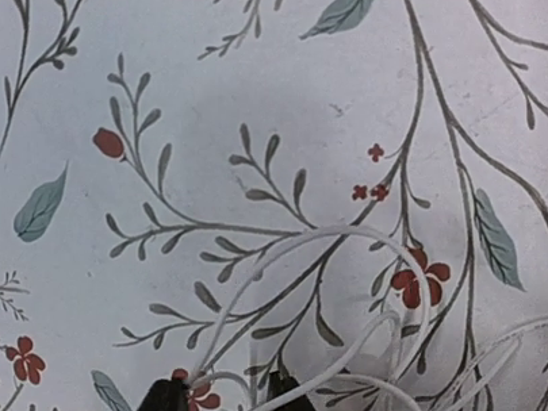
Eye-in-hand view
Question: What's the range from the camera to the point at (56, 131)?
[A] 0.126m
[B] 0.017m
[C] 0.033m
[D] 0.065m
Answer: [A] 0.126m

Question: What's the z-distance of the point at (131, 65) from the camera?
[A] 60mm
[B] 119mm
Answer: [B] 119mm

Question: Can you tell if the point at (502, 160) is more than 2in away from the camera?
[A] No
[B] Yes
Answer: [B] Yes

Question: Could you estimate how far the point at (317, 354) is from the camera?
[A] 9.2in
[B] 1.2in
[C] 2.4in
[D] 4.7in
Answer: [D] 4.7in

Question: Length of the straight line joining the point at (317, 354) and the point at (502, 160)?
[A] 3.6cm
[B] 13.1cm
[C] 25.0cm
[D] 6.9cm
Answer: [D] 6.9cm

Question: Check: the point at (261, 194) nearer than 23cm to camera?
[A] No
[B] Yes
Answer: [B] Yes

